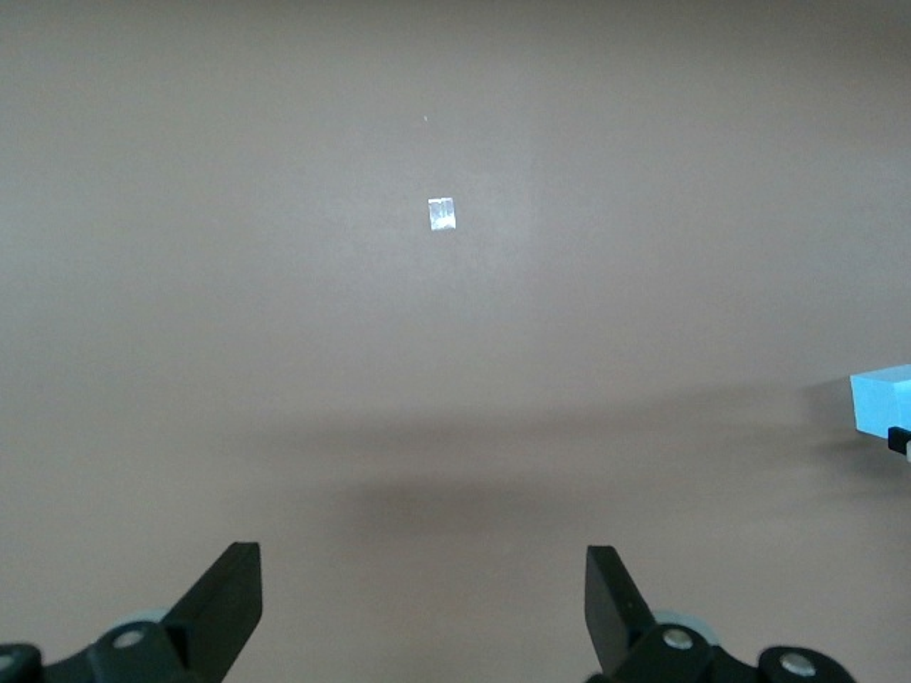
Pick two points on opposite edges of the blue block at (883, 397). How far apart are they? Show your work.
Actual size ≈ 6.2 cm
Opposite edges: (880, 370), (888, 432)
Apparent size = √((888 − 880)² + (432 − 370)²) = 63 px
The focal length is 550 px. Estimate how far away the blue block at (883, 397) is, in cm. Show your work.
Depth = focal length × actual size / apparent size = 550 × 6.2 / 63 = 54.1 cm
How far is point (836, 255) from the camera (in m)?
0.549
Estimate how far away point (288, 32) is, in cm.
51.2
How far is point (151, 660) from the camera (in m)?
0.097
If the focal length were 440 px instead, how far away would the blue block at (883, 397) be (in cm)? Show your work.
Depth = focal length × actual size / apparent size = 440 × 6.2 / 63 = 43.3 cm
